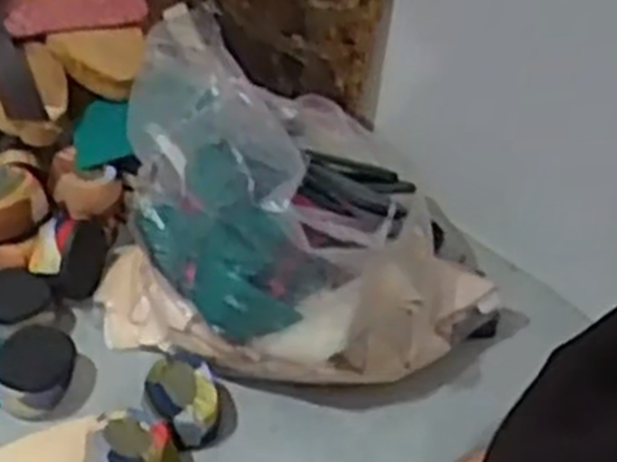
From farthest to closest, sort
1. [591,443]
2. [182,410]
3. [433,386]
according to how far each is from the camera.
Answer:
[433,386]
[182,410]
[591,443]

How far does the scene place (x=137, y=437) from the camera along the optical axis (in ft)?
2.161

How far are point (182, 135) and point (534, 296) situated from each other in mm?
319

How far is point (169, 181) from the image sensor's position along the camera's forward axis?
71.5cm

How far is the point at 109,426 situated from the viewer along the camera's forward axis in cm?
67.1

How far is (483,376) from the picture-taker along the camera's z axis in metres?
0.759

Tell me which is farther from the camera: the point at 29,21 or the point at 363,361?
the point at 29,21

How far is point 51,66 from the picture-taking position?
83.1 centimetres

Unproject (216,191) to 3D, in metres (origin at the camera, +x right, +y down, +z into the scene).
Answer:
(-0.063, -0.027, 0.690)

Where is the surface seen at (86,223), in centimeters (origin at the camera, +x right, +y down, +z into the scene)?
(-16.8, -0.5, 76.8)

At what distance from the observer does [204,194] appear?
0.691 meters

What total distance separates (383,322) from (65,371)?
0.722ft

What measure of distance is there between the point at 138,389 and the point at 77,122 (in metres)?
0.241

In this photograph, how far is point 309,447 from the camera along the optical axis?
69.8cm

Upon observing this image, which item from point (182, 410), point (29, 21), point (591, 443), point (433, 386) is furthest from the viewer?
point (29, 21)

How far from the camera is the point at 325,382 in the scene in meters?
0.710

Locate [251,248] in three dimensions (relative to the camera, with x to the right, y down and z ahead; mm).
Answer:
(-38, 12, 681)

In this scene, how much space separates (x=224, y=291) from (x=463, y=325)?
18.8 cm

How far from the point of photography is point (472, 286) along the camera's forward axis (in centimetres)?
76.7

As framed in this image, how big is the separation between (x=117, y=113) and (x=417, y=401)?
1.117 feet

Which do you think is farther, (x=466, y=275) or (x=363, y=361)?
(x=466, y=275)

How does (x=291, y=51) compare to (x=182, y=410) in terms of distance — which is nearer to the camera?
(x=182, y=410)

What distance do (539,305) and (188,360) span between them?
289 millimetres
